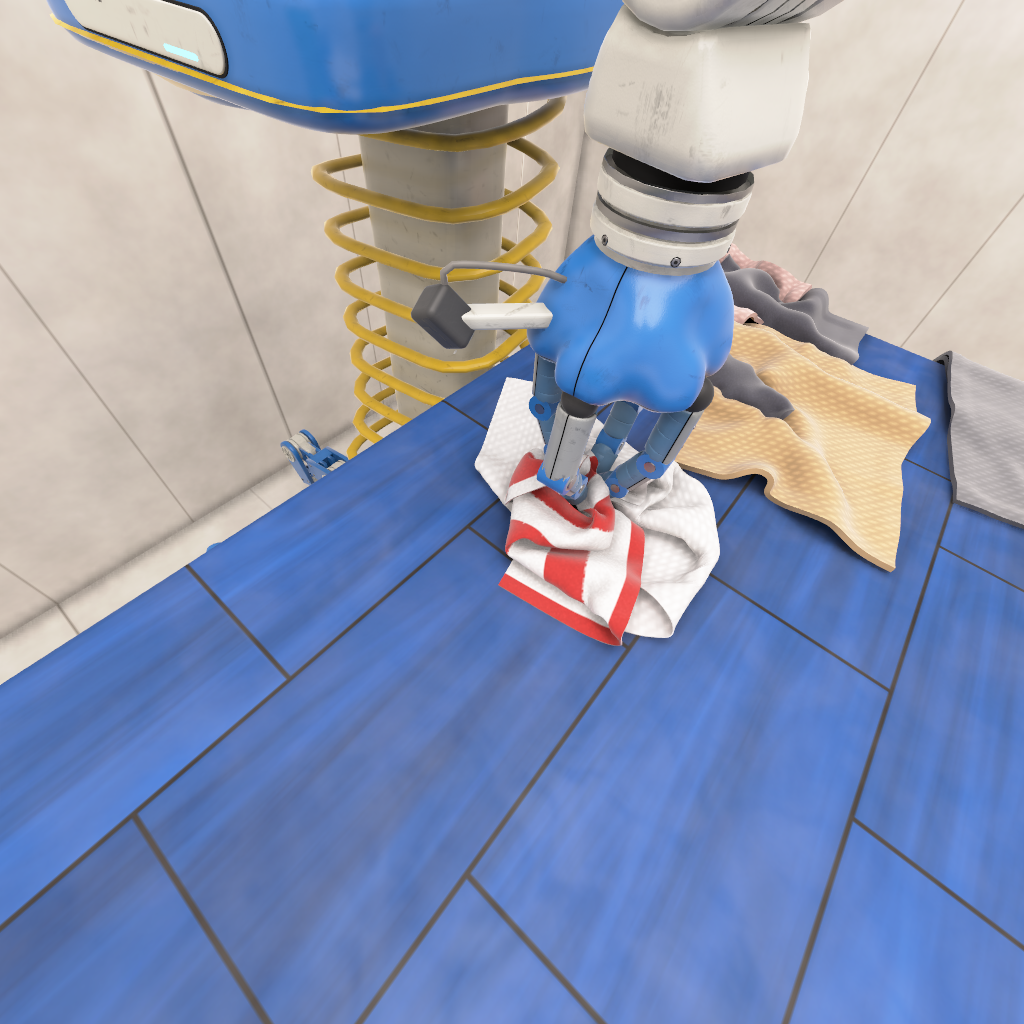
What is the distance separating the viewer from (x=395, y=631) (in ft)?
0.918

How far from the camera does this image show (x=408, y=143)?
427 mm

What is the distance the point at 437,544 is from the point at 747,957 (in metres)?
0.251

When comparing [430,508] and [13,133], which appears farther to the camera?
[13,133]

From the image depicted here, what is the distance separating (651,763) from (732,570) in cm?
14.0

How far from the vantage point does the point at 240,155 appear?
841mm

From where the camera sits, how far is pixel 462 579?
0.304 meters

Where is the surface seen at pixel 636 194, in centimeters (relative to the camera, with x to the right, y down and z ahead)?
(4.5, -11.6, 17.6)

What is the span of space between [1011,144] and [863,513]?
1.235m

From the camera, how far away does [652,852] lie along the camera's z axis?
0.224 meters

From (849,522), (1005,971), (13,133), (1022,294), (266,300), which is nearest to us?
(1005,971)

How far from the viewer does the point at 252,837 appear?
21.6 centimetres

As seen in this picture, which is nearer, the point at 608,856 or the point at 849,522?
the point at 608,856

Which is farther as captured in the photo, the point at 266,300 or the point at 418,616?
the point at 266,300

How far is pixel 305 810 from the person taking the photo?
224mm

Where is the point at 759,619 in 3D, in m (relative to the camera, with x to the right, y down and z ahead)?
(0.155, 0.067, 0.302)

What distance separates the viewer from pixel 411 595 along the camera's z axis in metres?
0.295

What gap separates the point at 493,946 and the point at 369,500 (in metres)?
0.250

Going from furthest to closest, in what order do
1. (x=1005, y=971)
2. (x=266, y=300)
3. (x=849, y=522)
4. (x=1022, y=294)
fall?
(x=1022, y=294) → (x=266, y=300) → (x=849, y=522) → (x=1005, y=971)

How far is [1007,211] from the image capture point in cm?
103.8

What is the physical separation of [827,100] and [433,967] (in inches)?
64.96

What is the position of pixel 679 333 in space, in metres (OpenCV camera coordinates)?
(0.071, -0.075, 0.203)

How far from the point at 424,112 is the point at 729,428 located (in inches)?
11.96
